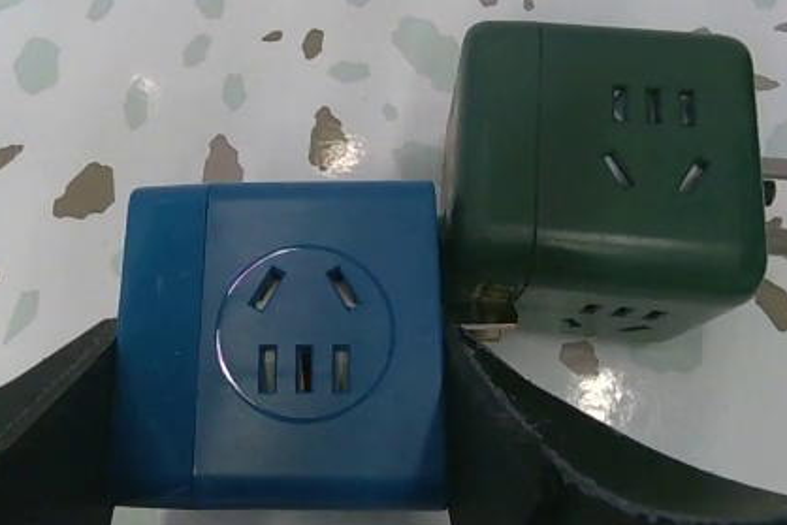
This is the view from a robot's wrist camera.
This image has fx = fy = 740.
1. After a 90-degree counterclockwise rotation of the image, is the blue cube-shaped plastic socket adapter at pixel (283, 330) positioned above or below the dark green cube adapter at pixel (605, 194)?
below
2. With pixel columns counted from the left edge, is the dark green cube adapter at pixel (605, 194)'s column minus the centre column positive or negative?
positive
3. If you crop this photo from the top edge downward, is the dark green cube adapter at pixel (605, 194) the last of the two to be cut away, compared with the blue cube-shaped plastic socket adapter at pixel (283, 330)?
no
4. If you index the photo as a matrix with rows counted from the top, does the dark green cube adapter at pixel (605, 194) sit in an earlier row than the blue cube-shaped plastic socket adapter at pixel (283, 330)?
yes
